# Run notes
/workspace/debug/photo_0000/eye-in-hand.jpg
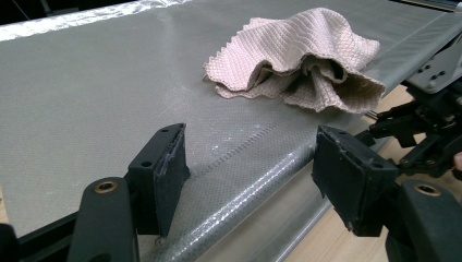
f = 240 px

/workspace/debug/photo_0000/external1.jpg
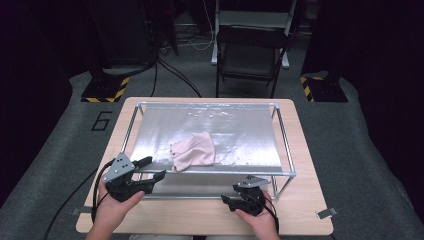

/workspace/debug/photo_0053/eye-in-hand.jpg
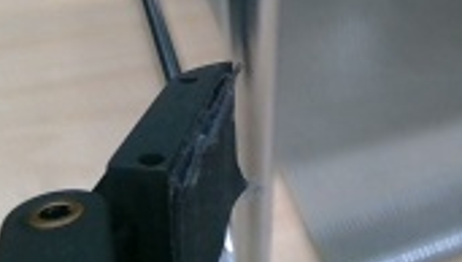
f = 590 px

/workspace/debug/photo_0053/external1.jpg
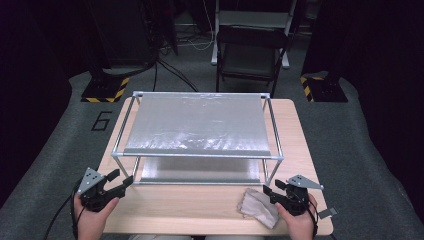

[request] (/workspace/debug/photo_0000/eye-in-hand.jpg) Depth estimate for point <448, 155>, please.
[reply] Point <448, 155> appears at a camera distance of 24.0 cm.
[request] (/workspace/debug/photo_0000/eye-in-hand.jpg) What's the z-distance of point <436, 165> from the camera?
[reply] The z-distance from the camera to point <436, 165> is 24.1 cm.
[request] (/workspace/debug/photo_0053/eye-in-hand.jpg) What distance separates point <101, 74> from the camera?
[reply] By my estimate, point <101, 74> is 28.1 cm from the camera.
